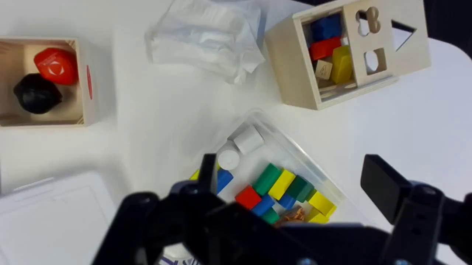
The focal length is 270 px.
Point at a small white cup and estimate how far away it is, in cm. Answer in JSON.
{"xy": [249, 140], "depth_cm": 48.5}
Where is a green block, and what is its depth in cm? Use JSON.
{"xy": [269, 176], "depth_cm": 52.1}
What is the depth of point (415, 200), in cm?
10.5
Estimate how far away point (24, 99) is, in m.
0.40
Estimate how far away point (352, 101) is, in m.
0.56
